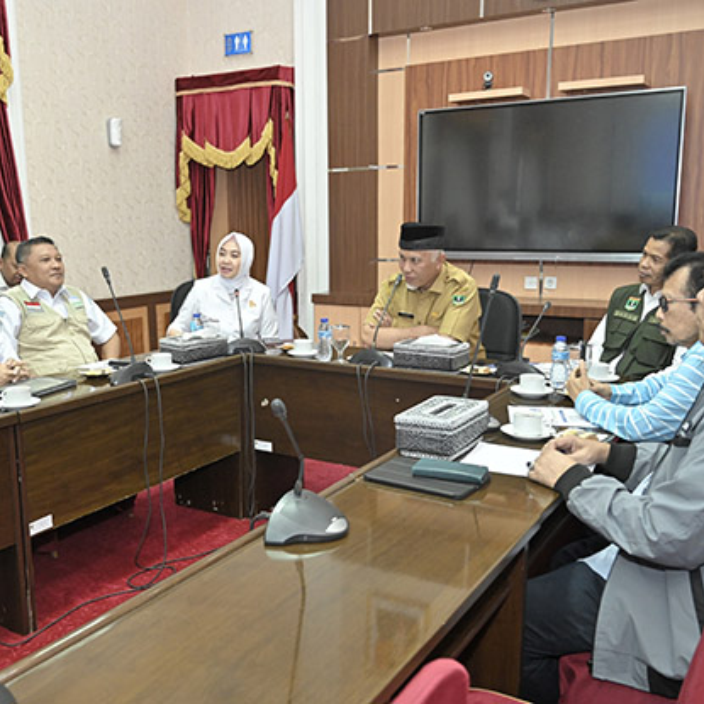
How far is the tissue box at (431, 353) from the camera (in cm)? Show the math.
Edges: (392, 350), (471, 356)
Real size parallel to the image plane ≈ 29.2 cm
Size in the image = √((471 − 392)² + (356 − 350)²) = 79 px
Focal length ≈ 740 px
Distance from the camera = focal length × real size ÷ size in the image = 740 × 29.2 ÷ 79 = 273.5 cm
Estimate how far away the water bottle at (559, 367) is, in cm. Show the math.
Edges: (563, 335), (557, 392)
Real size parallel to the image plane ≈ 18.8 cm
Size in the image = √((563 − 557)² + (392 − 335)²) = 57 px
Distance from the camera = focal length × real size ÷ size in the image = 740 × 18.8 ÷ 57 = 244.1 cm
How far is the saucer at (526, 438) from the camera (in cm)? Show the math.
Edges: (500, 432), (555, 434)
Real size parallel to the image plane ≈ 14.1 cm
Size in the image = √((555 − 500)² + (434 − 432)²) = 55 px
Distance from the camera = focal length × real size ÷ size in the image = 740 × 14.1 ÷ 55 = 189.7 cm
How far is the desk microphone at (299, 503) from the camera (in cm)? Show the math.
Edges: (278, 398), (273, 546)
Real size parallel to the image plane ≈ 27.7 cm
Size in the image = √((278 − 273)² + (546 − 398)²) = 148 px
Distance from the camera = focal length × real size ÷ size in the image = 740 × 27.7 ÷ 148 = 138.5 cm
